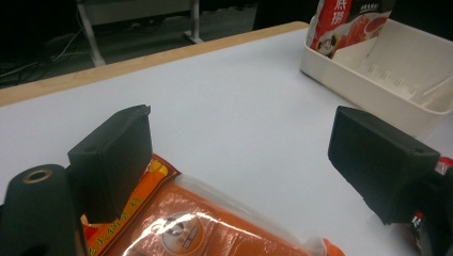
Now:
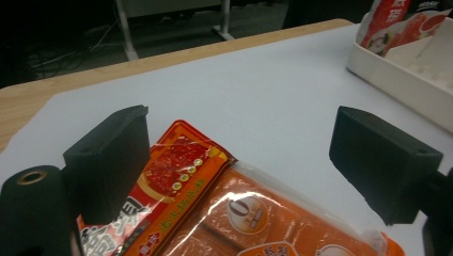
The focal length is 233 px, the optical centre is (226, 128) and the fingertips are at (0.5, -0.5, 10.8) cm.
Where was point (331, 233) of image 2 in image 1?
[271, 245]
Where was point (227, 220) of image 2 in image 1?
[159, 241]
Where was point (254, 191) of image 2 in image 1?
[192, 207]
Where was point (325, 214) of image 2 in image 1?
[268, 226]
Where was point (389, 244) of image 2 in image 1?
[330, 251]
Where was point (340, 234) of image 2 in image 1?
[279, 246]
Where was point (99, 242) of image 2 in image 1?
out of view
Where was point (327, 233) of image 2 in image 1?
[266, 246]
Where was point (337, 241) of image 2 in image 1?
[275, 254]
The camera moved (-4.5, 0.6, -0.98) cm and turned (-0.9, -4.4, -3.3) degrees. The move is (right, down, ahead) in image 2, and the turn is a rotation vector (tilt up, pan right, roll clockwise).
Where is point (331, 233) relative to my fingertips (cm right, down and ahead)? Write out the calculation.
Same point in image 1: (271, 245)
Lens distortion: small
Without the rotation = (271, 245) rotated by (0.9, 4.4, 3.3) degrees = (283, 245)
Shift in x = 283 - 331 = -48 px
Pixels from centre = 283 - 226 = 57 px
Depth = (focal length * move right - pixels from centre * move ahead) / shift = (233 * (-4.5) - 57 * (-0.98)) / (-48) = (-1048.5 - (-55.86)) / (-48) = -992.64 / (-48) = 20.7 cm
Right of the camera ~ 9.5 cm
Down from the camera ~ 9.4 cm
Offset = (right, down, depth) - fingertips = (9.5, 9.4, 20.7) - (0.5, -0.5, 10.8) = (9.0, 9.9, 9.9) cm
If I closed now, would that point be between the fingertips? no
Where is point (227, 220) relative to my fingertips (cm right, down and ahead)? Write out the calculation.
Same point in image 1: (159, 241)
Lens distortion: small
Without the rotation = (159, 241) rotated by (0.9, 4.4, 3.3) degrees = (172, 231)
Shift in x = 172 - 227 = -55 px
Pixels from centre = 172 - 226 = -54 px
Depth = (focal length * move right - pixels from centre * move ahead) / shift = (233 * (-4.5) - (-54) * (-0.98)) / (-55) = (-1048.5 - 52.92) / (-55) = -1101.42 / (-55) = 20.0 cm
Right of the camera = (x - centre x) * depth / focal length = (227 - 226) * 20.0 / 233 = 0.1 cm
Down from the camera = (y - centre y) * depth / focal length = (220 - 128) * 20.0 / 233 = 7.9 cm
Offset = (right, down, depth) - fingertips = (0.1, 7.9, 20.0) - (0.5, -0.5, 10.8) = (-0.4, 8.4, 9.2) cm
If I closed now, would that point be between the fingertips? no
